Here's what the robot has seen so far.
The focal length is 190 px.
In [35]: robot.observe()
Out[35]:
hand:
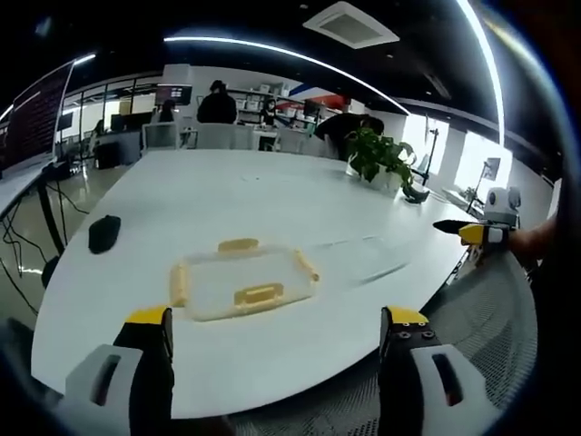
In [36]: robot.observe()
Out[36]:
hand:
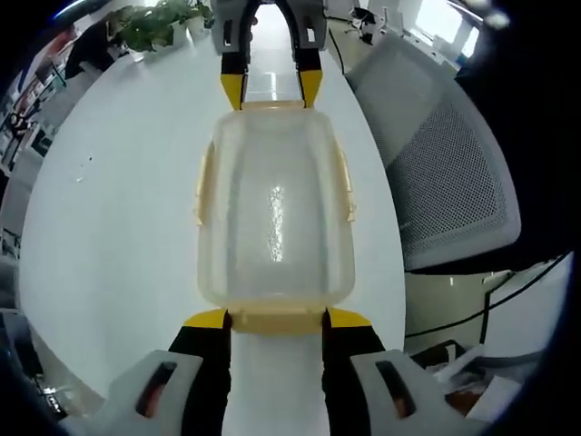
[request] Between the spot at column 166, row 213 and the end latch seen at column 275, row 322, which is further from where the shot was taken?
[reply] The spot at column 166, row 213
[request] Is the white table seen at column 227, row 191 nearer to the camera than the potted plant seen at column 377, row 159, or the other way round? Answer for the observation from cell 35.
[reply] The white table
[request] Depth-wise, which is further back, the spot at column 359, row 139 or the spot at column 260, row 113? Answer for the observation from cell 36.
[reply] The spot at column 359, row 139
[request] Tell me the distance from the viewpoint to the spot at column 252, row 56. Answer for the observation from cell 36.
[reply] 36.1 cm
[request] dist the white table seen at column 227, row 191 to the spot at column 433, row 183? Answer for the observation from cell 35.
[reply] 589.8 cm
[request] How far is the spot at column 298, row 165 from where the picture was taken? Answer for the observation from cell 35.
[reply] 96.5 cm
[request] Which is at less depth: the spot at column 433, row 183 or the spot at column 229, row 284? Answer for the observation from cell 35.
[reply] The spot at column 229, row 284
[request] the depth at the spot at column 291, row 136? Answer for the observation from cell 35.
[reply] 272.3 cm
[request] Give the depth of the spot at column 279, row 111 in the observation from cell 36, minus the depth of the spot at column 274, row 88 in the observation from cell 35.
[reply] -486.8 cm
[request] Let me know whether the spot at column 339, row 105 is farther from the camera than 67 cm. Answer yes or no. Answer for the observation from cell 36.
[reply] No
